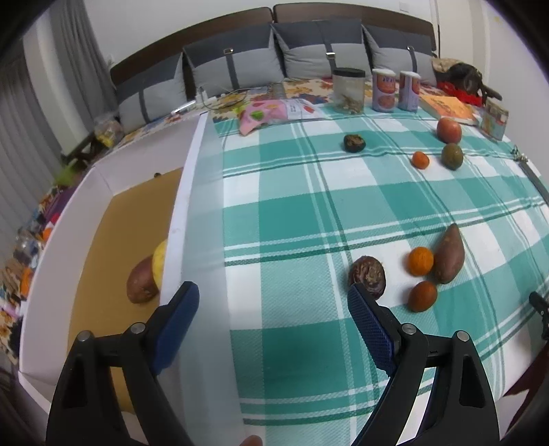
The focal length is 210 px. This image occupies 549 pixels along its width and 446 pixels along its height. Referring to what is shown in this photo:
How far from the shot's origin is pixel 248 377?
159 mm

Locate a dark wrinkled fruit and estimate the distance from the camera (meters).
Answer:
[367,276], 0.180 meters

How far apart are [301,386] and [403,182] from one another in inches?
11.89

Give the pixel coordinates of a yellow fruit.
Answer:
[160, 259]

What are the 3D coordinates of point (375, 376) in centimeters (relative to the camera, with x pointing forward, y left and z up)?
(13.7, -9.2, -13.3)

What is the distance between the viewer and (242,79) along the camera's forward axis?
1.00 metres

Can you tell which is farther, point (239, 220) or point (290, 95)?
point (290, 95)

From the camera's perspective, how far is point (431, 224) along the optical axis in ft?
0.73

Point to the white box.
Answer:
(175, 223)

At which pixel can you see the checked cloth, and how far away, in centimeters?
(295, 213), 27.5 centimeters

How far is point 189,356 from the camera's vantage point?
0.10 m

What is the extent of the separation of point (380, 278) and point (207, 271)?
160 millimetres

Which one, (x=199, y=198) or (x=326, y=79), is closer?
(x=199, y=198)

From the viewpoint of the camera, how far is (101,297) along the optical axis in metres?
0.23

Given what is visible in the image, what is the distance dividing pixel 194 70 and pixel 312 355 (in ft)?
4.76

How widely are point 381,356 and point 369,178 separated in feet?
0.93

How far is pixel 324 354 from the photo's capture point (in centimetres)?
16.3

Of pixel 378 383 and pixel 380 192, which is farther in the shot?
pixel 380 192

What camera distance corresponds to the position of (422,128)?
1.249 feet

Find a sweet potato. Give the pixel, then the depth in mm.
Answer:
[142, 281], 204 mm

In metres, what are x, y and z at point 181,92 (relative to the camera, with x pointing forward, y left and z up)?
(1.058, 0.573, 0.858)

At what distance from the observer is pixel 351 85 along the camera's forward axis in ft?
1.33
